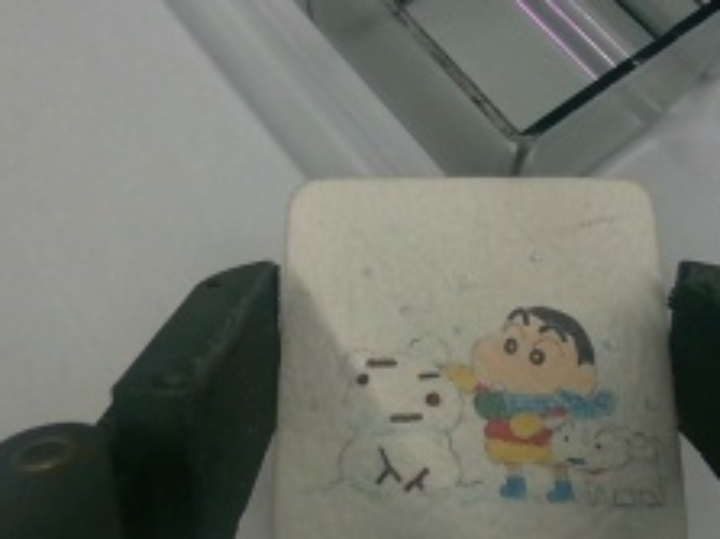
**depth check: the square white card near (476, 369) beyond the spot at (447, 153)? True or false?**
false

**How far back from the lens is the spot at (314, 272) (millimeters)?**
Estimated at 97 mm.

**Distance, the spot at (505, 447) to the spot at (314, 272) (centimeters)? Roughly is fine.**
Close to 3 cm.

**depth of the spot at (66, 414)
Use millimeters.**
The depth is 142 mm.

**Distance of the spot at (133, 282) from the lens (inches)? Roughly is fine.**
The spot at (133, 282) sits about 6 in away.

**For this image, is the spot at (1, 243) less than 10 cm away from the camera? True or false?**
false

